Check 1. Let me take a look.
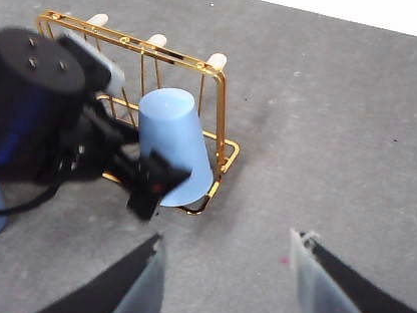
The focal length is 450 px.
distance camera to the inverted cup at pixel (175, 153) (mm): 456
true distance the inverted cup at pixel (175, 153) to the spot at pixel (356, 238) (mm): 233
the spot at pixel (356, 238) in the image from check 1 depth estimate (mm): 513
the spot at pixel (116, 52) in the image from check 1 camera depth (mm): 734
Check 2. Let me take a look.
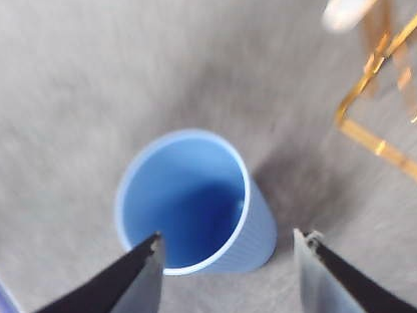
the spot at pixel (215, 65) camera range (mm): 414
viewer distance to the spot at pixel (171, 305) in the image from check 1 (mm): 461
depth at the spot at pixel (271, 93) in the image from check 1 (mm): 677
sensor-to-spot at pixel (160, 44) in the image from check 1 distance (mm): 508
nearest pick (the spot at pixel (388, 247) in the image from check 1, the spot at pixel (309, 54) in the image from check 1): spot at pixel (388, 247) in the image from check 1
